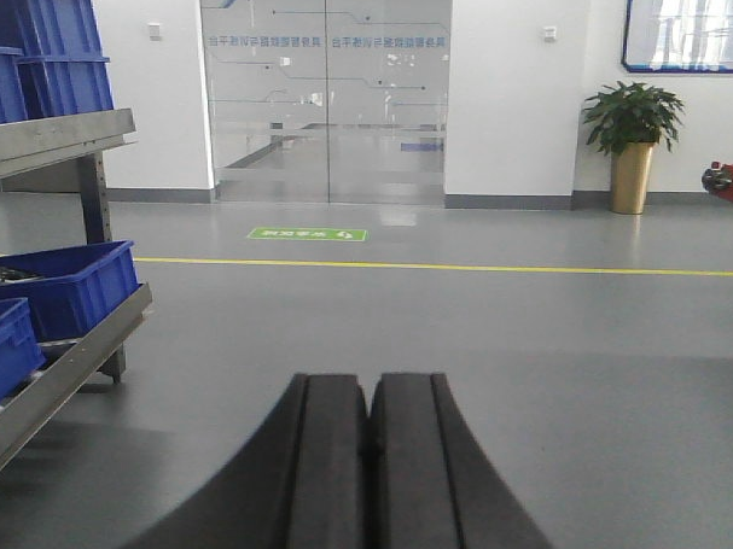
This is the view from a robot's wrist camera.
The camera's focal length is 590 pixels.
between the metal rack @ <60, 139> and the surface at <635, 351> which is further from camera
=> surface at <635, 351>
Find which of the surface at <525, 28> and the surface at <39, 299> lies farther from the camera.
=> surface at <525, 28>
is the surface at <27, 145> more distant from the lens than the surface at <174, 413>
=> No.
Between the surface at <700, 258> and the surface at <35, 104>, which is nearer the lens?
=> surface at <35, 104>
